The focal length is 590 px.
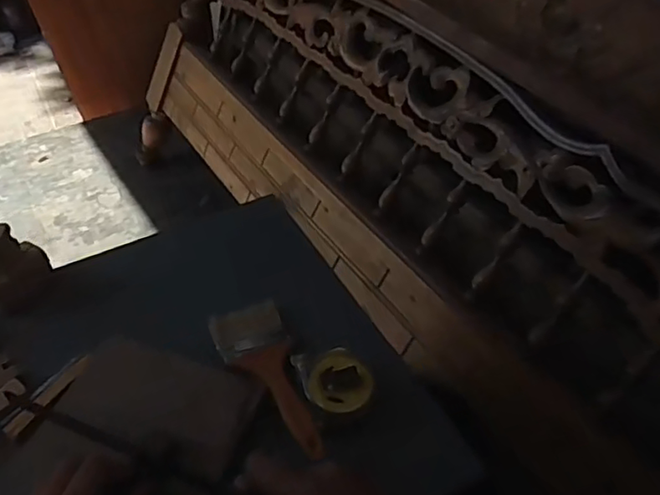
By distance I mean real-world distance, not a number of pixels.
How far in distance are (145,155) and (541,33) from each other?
1.093 metres

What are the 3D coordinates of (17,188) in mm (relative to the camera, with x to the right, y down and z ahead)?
(-825, -155, 1535)

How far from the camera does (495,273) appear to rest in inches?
31.89

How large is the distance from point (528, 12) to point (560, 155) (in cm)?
20.8

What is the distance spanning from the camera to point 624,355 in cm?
67.2

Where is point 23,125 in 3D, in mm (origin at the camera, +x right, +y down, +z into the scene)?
(-1104, -438, 2100)

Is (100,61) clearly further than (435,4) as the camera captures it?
Yes

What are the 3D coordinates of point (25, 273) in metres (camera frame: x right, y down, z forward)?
(-0.302, 0.025, 0.578)

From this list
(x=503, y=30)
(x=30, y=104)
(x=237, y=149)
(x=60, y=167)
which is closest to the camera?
(x=503, y=30)

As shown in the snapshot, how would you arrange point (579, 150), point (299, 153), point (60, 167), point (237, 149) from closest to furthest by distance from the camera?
point (579, 150) → point (299, 153) → point (237, 149) → point (60, 167)

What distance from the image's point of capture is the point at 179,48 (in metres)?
1.421

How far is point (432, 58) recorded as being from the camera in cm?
90.1

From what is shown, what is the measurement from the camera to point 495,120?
0.826 meters

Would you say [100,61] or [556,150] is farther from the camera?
[100,61]

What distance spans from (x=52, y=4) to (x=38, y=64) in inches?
36.23

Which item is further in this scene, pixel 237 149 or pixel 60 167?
pixel 60 167

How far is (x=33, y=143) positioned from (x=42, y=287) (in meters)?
1.299

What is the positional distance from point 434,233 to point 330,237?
0.669ft

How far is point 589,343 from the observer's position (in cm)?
69.8

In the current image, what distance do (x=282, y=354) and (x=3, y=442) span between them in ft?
0.803

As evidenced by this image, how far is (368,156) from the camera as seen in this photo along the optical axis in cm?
105.5

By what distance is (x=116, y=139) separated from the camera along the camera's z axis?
166.4 cm

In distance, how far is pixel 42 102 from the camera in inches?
86.99
